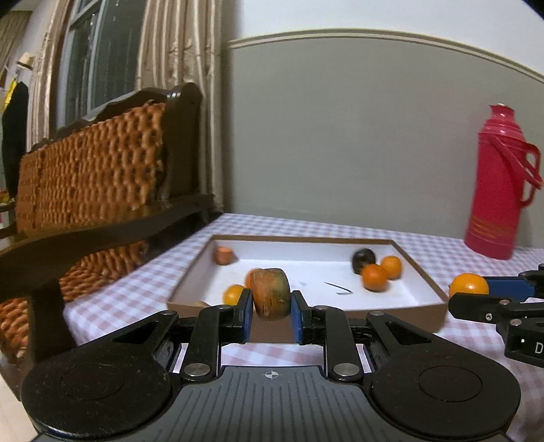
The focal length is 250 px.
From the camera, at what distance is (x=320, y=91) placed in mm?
611

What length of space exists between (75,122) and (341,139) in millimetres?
1149

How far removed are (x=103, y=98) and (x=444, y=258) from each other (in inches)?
65.92

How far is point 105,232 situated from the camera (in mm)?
374

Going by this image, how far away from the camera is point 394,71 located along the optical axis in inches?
20.49

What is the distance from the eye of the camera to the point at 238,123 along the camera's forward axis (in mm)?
718

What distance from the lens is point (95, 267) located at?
0.711 metres

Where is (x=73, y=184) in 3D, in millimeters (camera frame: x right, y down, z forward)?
(-777, -193, 756)

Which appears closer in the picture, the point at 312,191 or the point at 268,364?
the point at 268,364

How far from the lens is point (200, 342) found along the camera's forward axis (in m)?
0.074

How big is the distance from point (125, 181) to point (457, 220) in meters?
0.956

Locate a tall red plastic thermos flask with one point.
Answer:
(498,184)

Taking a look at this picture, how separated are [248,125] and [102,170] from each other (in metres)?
0.497

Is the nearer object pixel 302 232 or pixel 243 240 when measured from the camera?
pixel 243 240

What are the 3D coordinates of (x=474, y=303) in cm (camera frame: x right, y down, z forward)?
(13.5, 4.7, 12.3)

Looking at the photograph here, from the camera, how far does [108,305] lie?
0.979ft

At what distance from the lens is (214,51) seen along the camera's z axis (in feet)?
1.980

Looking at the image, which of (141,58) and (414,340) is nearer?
(414,340)
